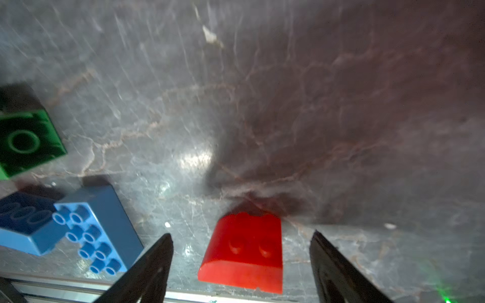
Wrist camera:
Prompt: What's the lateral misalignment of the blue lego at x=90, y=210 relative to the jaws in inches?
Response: left 3.9

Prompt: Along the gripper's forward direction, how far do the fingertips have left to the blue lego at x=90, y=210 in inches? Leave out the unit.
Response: 0.9

